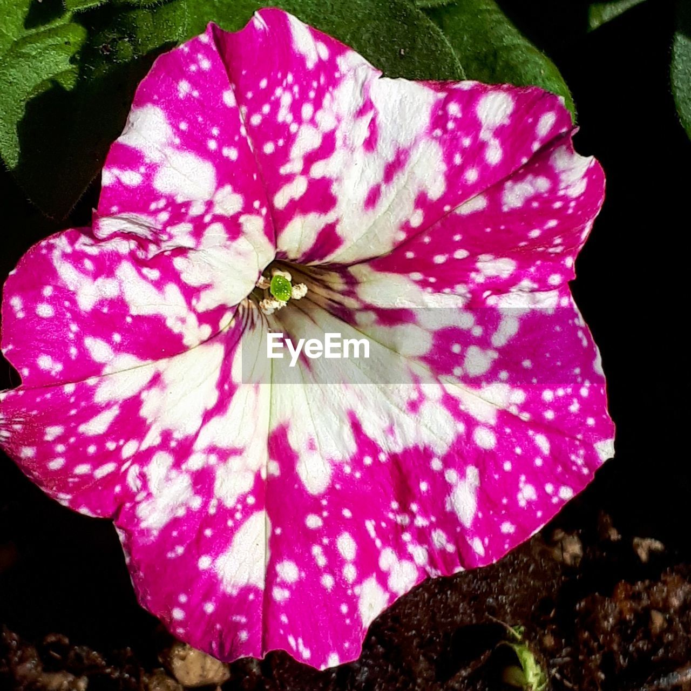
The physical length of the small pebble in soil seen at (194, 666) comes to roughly 10 mm.
